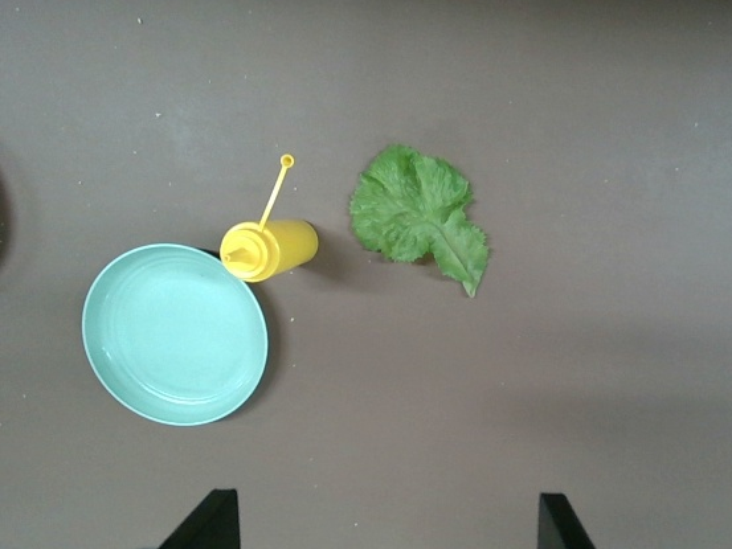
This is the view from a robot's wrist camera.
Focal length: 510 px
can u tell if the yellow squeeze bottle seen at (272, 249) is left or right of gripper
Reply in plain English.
The yellow squeeze bottle seen at (272, 249) lies to the gripper's left.
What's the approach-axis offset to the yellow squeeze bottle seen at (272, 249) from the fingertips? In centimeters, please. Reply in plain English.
The remaining forward travel before the fingers are even with the yellow squeeze bottle seen at (272, 249) is 25.8cm.
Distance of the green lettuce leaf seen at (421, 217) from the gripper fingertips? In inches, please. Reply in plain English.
The green lettuce leaf seen at (421, 217) is located 15.6in from the end effector's fingertips.
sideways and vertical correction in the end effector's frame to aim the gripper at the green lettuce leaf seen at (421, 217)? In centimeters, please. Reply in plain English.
To line the gripper up with the green lettuce leaf seen at (421, 217) in its own frame, it should move 0.9cm right and 12.0cm up.
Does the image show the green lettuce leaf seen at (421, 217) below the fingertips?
No.
